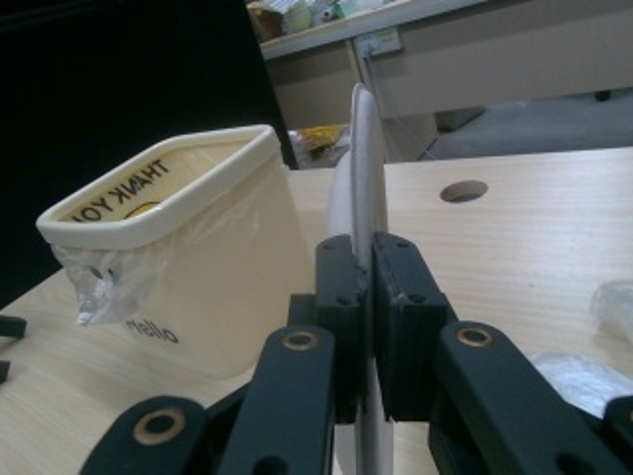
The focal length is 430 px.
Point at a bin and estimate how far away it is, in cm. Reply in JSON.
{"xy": [180, 250], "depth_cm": 27.4}
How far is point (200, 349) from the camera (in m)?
0.32
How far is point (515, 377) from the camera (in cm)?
6.2
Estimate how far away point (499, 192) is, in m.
0.44
